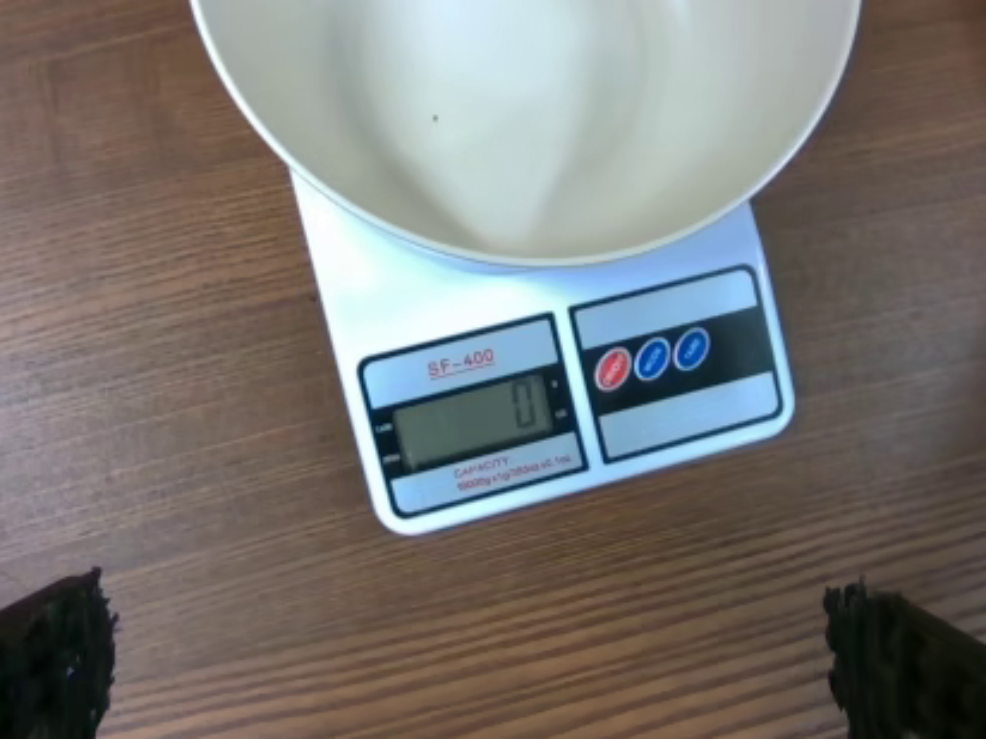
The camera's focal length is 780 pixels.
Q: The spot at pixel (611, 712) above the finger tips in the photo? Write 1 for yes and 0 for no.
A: 0
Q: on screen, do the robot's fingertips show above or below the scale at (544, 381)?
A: below
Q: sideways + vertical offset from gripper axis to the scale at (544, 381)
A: 19mm right / 53mm down
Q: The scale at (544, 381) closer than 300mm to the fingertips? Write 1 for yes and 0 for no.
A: 1
